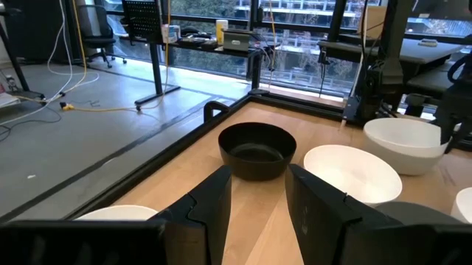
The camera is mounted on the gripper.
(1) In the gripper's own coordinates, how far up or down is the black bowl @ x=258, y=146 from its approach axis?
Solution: down by 15.9 centimeters
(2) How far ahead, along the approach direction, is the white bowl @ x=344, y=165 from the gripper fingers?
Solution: 32.5 centimeters
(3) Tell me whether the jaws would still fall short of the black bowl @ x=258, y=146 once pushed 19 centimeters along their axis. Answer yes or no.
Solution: yes
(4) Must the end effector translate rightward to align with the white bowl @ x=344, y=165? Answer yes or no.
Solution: yes
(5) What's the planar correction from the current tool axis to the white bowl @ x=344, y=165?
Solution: right by 19.9 centimeters; down by 16.3 centimeters
